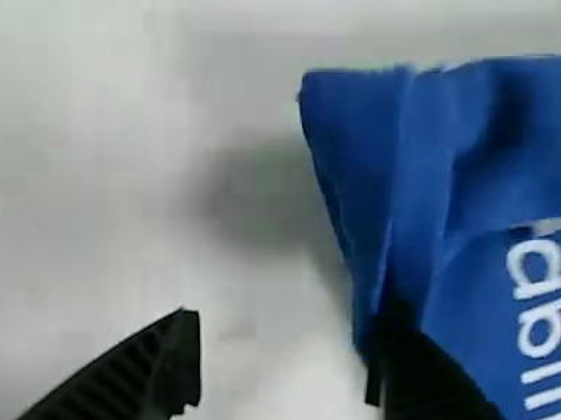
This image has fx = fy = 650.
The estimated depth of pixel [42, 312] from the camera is 17 cm.
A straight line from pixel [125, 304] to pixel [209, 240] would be 3 cm long.
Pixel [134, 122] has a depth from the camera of 17 cm.
